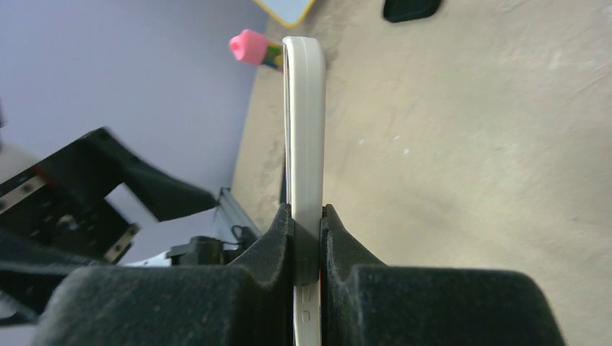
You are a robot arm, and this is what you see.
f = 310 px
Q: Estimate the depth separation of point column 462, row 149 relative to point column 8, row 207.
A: It's 2.3 in deeper.
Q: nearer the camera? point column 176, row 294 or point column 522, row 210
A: Point column 176, row 294 is the nearer one.
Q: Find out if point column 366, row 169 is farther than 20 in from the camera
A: no
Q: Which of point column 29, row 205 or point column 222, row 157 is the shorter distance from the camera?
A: It looks like point column 29, row 205 is nearer.
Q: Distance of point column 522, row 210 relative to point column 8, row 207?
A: About 14.2 in apart.
